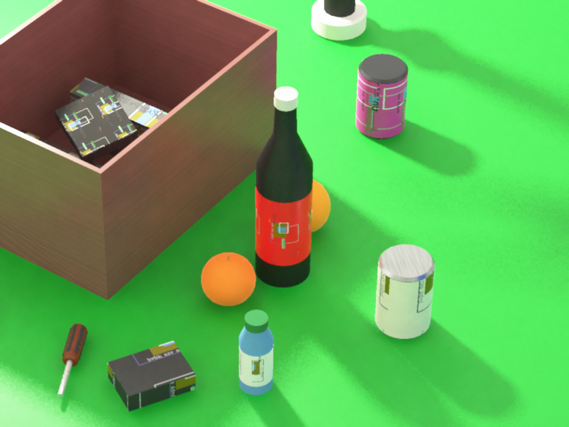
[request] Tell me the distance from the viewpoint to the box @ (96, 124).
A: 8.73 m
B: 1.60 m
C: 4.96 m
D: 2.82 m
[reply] D
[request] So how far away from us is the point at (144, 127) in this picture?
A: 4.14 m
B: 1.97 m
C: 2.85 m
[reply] C
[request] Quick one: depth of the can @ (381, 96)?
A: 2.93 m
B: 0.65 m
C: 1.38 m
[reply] A
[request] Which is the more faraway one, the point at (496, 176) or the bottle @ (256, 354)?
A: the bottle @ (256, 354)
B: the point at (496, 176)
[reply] B
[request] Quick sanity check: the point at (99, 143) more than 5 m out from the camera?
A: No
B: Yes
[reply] A
